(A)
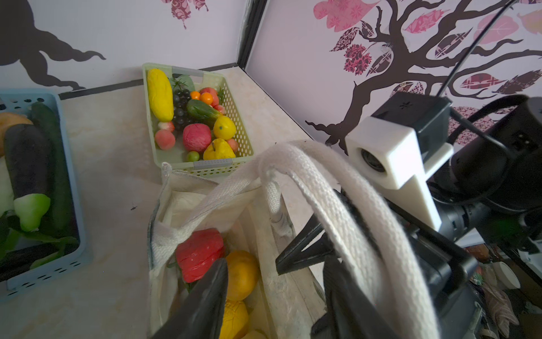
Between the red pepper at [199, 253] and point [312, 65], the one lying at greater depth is point [312, 65].
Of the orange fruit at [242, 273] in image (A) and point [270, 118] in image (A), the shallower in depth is the orange fruit at [242, 273] in image (A).
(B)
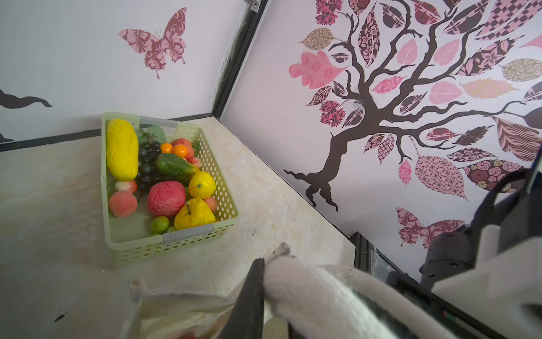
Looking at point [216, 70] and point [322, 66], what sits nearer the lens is point [322, 66].
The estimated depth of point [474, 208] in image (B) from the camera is 0.542 m.
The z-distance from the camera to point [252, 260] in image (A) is 0.293 m.
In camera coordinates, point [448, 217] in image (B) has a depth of 0.575 m.
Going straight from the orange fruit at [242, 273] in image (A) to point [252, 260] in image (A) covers 0.023 m.
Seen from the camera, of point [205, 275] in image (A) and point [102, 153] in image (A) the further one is point [102, 153] in image (A).
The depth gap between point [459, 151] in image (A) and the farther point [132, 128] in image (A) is 0.283 m.
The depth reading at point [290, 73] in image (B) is 0.659 m.
